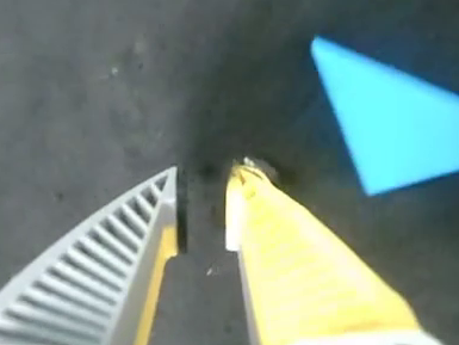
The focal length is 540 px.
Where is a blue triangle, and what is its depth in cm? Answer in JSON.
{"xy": [409, 133], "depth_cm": 11.7}
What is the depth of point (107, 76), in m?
0.126
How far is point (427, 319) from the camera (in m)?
0.132
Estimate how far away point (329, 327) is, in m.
0.083
